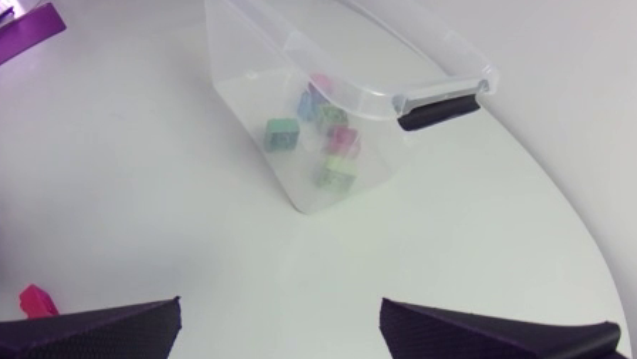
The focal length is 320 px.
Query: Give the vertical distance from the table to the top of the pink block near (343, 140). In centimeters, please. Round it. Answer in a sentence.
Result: It reaches 13 cm.
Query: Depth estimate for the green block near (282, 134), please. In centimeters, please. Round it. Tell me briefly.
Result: Depth: 28 cm.
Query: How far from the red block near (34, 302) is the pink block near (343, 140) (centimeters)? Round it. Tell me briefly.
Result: 27 cm or so.
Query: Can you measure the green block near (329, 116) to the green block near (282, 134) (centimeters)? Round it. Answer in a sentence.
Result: They're about 8 cm apart.
